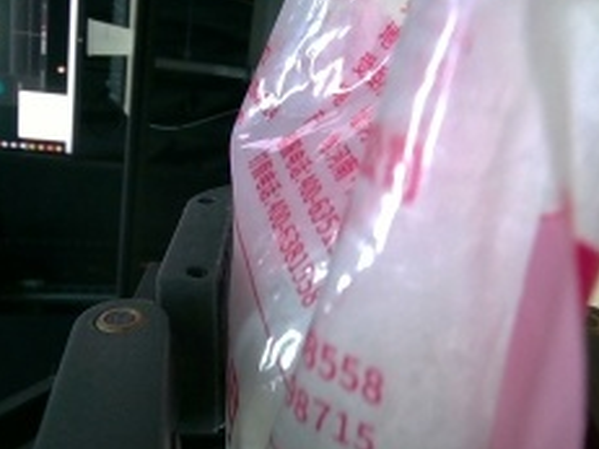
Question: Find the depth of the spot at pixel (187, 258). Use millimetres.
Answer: about 90 millimetres

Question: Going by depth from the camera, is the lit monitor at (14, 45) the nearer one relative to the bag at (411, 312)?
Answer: nope

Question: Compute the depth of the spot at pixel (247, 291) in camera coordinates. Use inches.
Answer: about 3.5 inches

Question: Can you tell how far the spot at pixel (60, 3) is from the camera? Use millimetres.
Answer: about 1693 millimetres

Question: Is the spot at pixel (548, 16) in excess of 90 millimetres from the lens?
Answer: nope

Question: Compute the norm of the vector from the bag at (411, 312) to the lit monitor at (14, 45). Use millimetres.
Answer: about 1926 millimetres

